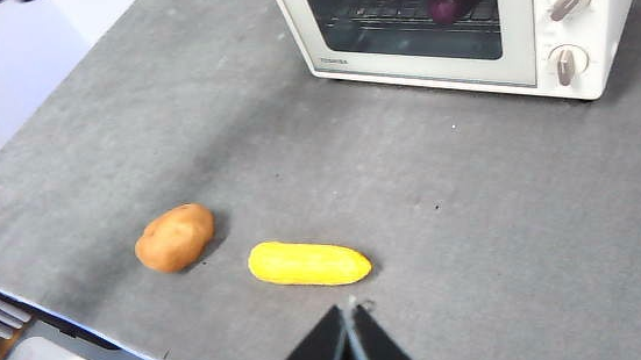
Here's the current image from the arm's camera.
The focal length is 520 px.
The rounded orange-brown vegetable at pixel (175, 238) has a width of 6.4 cm.
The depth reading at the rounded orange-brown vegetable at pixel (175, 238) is 58.9 cm.
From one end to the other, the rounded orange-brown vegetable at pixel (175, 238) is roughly 9.2 cm.
